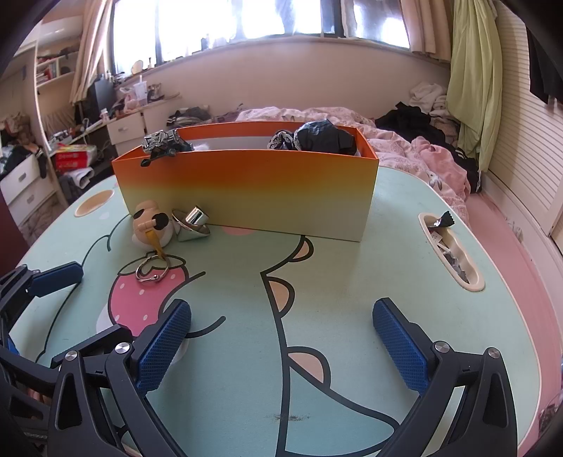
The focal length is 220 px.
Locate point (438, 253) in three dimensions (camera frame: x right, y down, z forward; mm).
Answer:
(128, 11, 144)

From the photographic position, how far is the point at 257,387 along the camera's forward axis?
84mm

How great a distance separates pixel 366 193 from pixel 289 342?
100mm

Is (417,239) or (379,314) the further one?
(417,239)

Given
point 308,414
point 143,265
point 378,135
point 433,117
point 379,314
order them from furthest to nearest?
point 433,117
point 378,135
point 143,265
point 379,314
point 308,414

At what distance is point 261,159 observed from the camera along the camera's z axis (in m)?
0.130

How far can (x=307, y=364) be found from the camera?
0.093m

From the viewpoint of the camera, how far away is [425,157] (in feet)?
1.572

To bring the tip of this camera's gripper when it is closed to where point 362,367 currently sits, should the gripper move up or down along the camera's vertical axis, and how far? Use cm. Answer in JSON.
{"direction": "down", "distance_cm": 2.6}

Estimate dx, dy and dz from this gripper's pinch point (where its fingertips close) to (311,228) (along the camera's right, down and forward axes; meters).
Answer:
(0.022, -0.045, 0.030)

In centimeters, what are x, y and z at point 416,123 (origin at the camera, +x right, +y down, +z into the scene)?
(64.1, -54.8, 78.4)

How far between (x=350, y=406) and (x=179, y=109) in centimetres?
144.6

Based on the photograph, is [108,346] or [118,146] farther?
[118,146]

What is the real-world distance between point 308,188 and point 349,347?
9.8 cm

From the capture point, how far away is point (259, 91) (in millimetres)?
1022

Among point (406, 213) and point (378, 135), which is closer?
point (406, 213)

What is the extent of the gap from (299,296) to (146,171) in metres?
0.154

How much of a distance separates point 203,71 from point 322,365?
142.9 cm

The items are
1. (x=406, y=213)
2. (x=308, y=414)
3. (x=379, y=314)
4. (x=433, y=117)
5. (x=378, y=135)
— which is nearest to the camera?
(x=308, y=414)

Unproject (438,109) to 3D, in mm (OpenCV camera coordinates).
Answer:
(817, -673, 757)

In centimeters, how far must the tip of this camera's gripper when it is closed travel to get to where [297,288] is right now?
1.1

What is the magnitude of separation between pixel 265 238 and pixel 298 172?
0.184 ft

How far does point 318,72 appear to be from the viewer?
2.950 feet

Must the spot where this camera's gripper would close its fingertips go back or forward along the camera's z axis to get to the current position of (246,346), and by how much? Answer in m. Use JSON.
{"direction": "back", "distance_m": 0.028}

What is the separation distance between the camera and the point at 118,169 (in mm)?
156

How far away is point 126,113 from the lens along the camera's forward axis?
86.7cm

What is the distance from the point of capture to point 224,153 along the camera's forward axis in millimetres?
132
